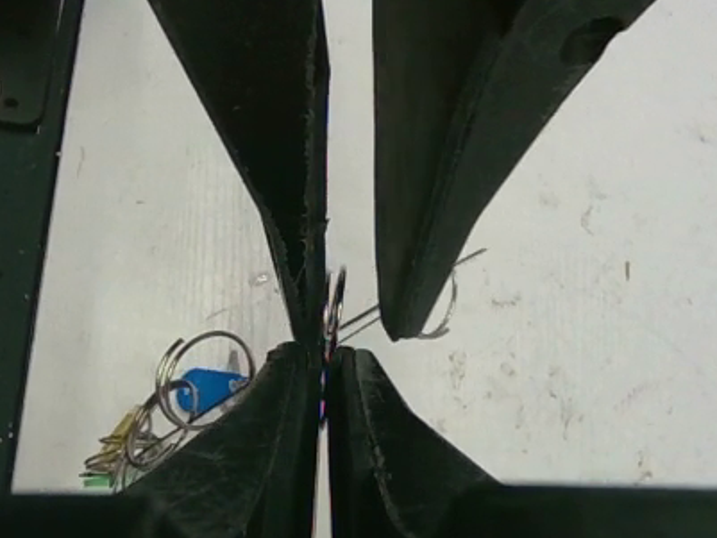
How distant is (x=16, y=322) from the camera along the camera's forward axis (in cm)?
36.4

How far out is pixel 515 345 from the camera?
458 mm

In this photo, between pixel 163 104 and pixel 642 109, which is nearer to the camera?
pixel 163 104

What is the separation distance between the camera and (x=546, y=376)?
0.461 meters

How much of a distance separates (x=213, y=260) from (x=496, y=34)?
329 millimetres

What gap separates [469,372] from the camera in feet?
1.457

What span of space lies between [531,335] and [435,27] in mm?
373

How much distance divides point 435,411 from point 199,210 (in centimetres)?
16.9

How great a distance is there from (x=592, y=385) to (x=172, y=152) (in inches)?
11.03

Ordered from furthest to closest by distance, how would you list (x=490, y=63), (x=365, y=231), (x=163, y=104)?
(x=365, y=231) → (x=163, y=104) → (x=490, y=63)

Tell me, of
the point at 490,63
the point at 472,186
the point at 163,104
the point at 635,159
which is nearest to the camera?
the point at 490,63

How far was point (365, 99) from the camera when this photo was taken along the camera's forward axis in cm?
46.1

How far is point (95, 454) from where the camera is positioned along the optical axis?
0.365 meters

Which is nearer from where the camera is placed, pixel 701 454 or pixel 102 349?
pixel 102 349

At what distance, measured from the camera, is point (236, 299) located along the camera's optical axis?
1.329ft

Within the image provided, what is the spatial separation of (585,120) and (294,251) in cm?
43.1

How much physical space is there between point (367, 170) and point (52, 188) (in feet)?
0.568

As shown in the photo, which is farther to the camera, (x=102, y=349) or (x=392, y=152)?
(x=102, y=349)

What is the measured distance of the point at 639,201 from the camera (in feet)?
1.690

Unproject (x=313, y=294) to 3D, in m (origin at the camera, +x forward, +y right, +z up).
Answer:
(0.137, -0.008, -0.004)

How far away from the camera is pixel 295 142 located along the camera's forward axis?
4.07 inches

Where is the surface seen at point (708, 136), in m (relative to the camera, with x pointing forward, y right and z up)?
(0.550, 0.246, 0.093)

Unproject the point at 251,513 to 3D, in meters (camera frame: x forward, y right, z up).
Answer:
(0.070, -0.010, -0.022)
